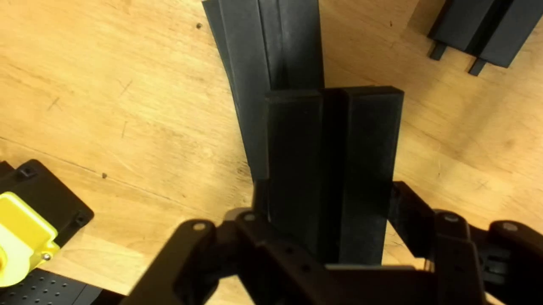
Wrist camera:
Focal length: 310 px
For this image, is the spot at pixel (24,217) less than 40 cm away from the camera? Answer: yes
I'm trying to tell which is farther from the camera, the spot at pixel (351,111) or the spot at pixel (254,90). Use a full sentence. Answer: Of the spot at pixel (351,111) and the spot at pixel (254,90), the one sitting further away is the spot at pixel (254,90).
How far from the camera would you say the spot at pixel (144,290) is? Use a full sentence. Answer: Relative to the camera, the spot at pixel (144,290) sits at a depth of 8.5 cm.
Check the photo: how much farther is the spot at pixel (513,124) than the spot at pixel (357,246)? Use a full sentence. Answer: From the camera, the spot at pixel (513,124) is more distant than the spot at pixel (357,246) by 9.3 cm.
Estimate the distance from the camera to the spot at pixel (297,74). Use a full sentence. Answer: Measured from the camera, the spot at pixel (297,74) is 24.0 cm away.
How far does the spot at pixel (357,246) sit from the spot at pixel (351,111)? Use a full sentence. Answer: The spot at pixel (351,111) and the spot at pixel (357,246) are 7.8 cm apart.
